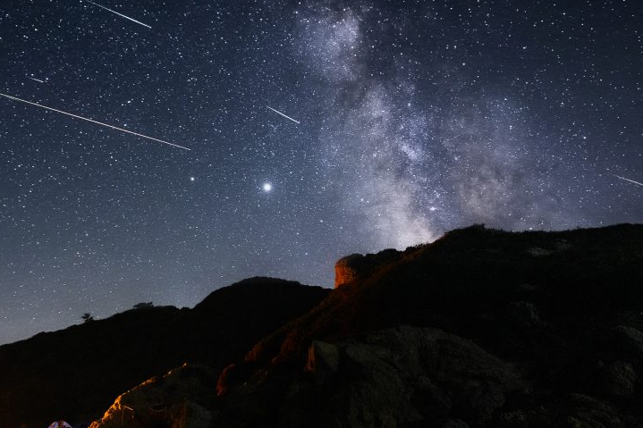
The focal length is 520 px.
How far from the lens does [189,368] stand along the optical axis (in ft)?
64.7

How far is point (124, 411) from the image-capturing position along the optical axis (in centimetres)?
1526

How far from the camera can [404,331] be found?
46.9ft

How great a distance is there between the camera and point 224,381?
18.5 metres

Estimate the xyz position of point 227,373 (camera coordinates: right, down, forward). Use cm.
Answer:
(-358, 602, 1879)

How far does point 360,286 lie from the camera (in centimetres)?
2182

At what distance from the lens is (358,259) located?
2991 cm

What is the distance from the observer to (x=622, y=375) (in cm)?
1243

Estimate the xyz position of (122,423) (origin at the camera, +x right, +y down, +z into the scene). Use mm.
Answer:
(-6162, 6473, 14966)

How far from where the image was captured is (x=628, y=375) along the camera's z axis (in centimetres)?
1247

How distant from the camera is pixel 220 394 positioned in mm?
16524
